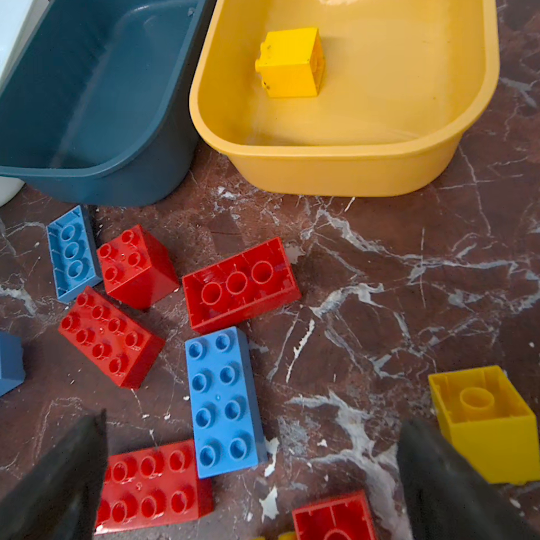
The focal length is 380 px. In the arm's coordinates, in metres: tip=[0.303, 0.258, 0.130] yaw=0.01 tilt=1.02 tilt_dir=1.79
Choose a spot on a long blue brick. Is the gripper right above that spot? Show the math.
Long blue brick: at (223, 403)
Where the gripper would land: (316, 441)
Error right in the image ≈ -0.044 m
Error up in the image ≈ 0.016 m
Image right, in the arm's axes = (cos(yaw), sin(yaw)) = (cos(0.01), sin(0.01)) = (1.000, 0.010)
Image up, in the arm's axes = (-sin(yaw), cos(yaw)) = (-0.010, 1.000)
Move = error right · image right + error up · image up = -0.044 · (1.000, 0.010) + 0.016 · (-0.010, 1.000) = (-0.044, 0.016) m
New position = tip + move = (0.303, 0.258) + (-0.044, 0.016) = (0.259, 0.274) m
Length of the move = √((-0.044)² + 0.016²) = 0.047 m
Lined up (within 0.02 m)? 0.047 ≥ 0.02, so no
